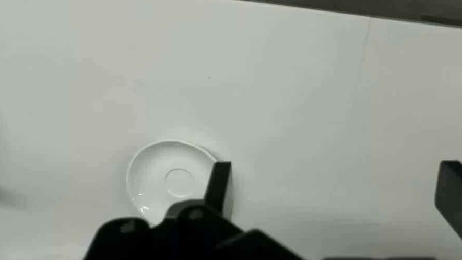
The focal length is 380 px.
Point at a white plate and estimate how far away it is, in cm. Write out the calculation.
Pixel: (170, 165)
Endpoints: (152, 143), (185, 200)
Span in pixels = sqrt((185 - 152)**2 + (200 - 143)**2) = 66 px
Real span ~ 8.1 cm
Distance from the camera = focal length * real span / span in pixels = 380 * 8.1 / 66 = 46.6 cm
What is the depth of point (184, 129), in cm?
43.7
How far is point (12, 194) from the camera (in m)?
0.49
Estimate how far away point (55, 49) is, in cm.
42.2
